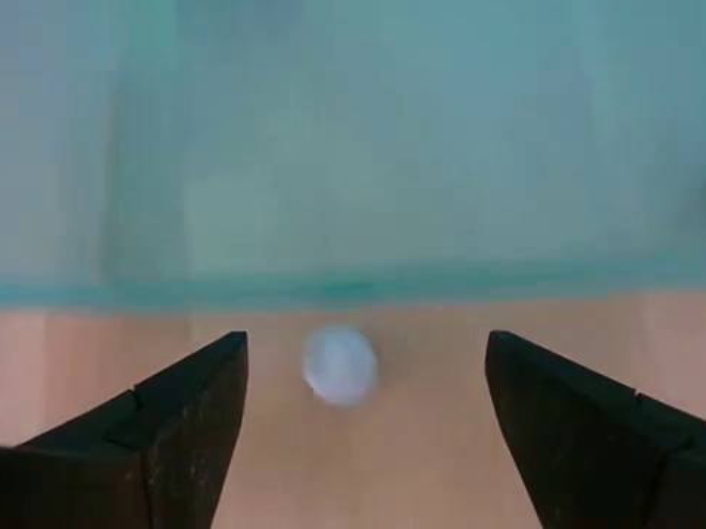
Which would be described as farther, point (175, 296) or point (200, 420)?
point (175, 296)

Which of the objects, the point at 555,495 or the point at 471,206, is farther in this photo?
the point at 471,206

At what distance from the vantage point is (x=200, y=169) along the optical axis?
16.3 centimetres

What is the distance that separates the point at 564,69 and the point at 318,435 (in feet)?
0.493

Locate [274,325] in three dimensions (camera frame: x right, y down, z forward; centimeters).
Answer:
(-2.5, 1.9, 15.0)

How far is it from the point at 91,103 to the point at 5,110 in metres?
0.033

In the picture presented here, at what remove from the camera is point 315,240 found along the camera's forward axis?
0.515 ft

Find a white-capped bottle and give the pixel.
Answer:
[337, 365]

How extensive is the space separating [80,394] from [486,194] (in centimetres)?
14.6

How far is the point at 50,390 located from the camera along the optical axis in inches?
5.74

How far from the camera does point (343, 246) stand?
0.157 m

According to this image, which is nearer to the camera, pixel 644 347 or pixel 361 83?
pixel 644 347

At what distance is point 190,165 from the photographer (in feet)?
0.537

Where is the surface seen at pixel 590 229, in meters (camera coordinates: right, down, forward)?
(0.077, -0.011, 0.157)

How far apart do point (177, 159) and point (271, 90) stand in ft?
0.137

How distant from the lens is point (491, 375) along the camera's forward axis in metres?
0.104

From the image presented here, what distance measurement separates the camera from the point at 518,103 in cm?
16.9

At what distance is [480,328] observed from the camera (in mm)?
150
